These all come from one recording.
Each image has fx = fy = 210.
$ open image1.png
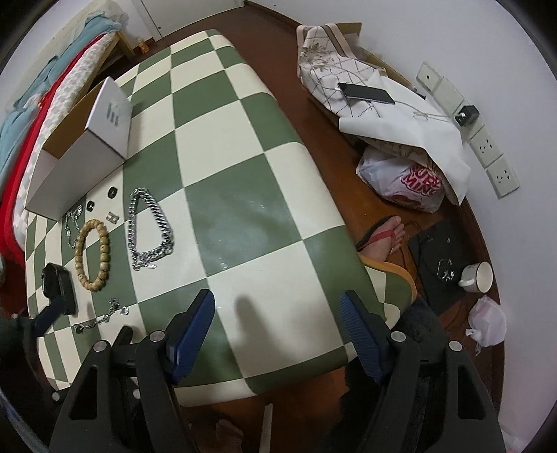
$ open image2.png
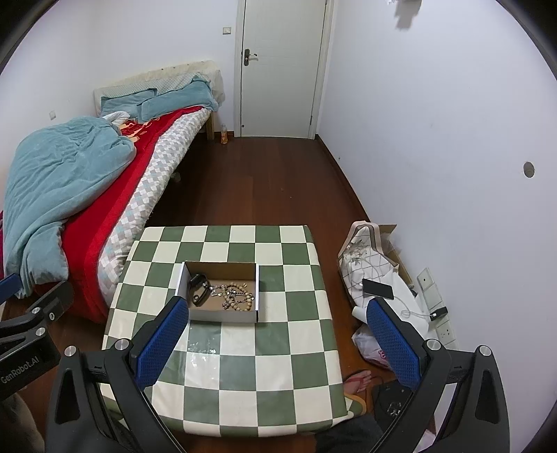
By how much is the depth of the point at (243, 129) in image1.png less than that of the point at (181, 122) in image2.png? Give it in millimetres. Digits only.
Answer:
1078
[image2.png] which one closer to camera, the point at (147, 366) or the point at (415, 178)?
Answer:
point at (147, 366)
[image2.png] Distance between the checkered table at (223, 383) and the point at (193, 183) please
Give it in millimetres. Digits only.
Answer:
1468
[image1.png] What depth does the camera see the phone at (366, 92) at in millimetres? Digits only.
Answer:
439
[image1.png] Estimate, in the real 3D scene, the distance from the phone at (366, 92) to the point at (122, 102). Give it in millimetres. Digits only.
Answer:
547
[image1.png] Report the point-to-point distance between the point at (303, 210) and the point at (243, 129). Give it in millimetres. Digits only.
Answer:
93
